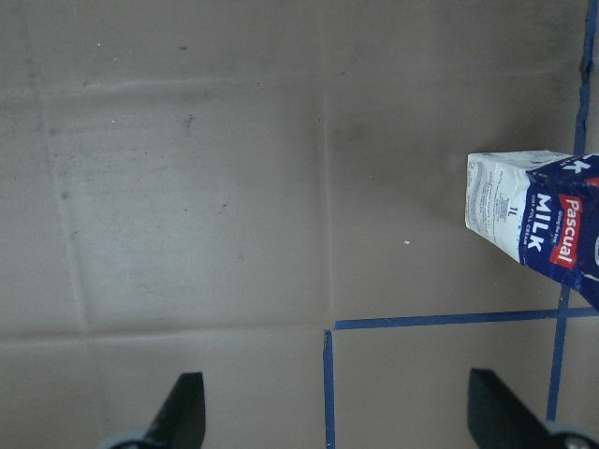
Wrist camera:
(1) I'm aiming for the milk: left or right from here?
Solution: Right.
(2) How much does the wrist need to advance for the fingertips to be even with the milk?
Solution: 14 cm.
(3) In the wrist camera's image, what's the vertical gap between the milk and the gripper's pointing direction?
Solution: Up: 4 cm.
